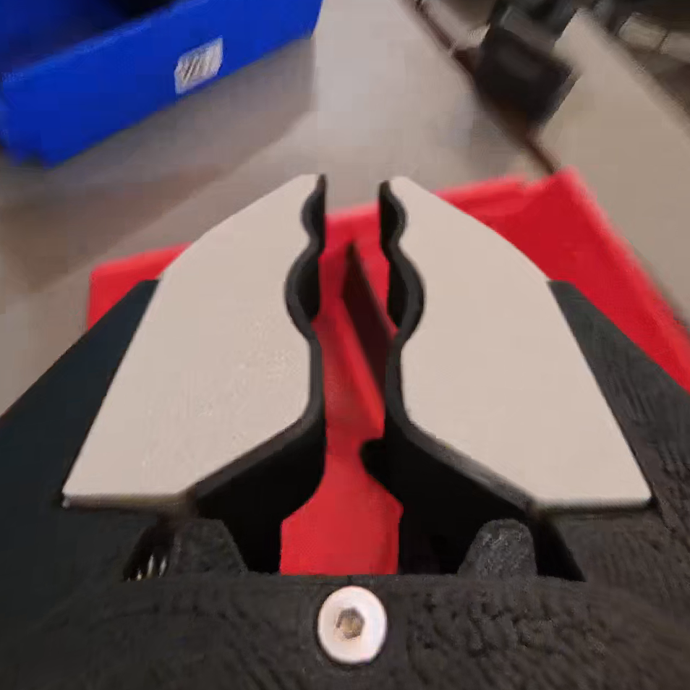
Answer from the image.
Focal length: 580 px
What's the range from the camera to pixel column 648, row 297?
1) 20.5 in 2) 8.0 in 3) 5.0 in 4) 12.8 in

4

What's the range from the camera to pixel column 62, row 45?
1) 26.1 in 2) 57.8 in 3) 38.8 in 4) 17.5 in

4

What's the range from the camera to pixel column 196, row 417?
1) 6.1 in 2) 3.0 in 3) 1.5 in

2

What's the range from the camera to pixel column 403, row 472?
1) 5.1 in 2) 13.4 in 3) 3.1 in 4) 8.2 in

3

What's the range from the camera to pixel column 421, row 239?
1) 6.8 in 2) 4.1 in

2

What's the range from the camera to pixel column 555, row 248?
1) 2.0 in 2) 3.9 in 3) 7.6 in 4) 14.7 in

4

